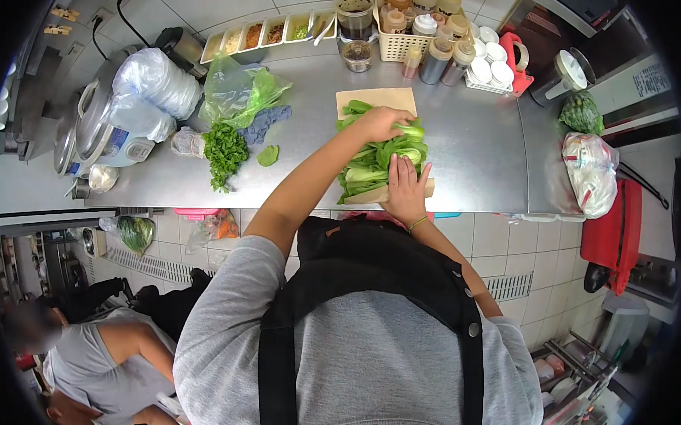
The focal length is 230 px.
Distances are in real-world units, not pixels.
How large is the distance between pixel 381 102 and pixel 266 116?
0.31 metres

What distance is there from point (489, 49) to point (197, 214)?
1.25 meters

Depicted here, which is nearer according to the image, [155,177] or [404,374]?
[404,374]

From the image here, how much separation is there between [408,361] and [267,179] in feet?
1.79

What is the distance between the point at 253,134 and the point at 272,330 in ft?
1.78

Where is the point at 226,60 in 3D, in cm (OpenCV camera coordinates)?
(-33.1, -44.2, 50.8)

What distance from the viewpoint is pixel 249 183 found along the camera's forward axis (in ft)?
1.98

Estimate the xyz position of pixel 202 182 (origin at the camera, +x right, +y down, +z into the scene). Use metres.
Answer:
(-0.421, -0.090, 0.615)

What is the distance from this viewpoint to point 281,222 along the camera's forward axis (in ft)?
1.08

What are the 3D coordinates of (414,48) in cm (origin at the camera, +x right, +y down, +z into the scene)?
(18.0, -39.7, 43.8)

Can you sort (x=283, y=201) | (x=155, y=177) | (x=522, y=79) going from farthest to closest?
(x=155, y=177), (x=522, y=79), (x=283, y=201)

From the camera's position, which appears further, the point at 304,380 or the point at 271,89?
the point at 271,89

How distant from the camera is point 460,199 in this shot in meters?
0.55

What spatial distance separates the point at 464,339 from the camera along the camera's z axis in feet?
0.59

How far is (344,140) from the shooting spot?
0.40m

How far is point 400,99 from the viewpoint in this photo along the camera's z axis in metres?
0.55

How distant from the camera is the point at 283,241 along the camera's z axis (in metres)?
0.33

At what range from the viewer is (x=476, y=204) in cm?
54.3

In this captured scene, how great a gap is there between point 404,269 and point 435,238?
0.744ft

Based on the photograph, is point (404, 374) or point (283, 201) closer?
point (404, 374)

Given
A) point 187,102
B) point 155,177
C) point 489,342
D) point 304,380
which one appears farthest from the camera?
point 155,177

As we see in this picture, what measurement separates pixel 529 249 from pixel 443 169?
1356mm

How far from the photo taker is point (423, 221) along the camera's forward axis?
1.529 ft
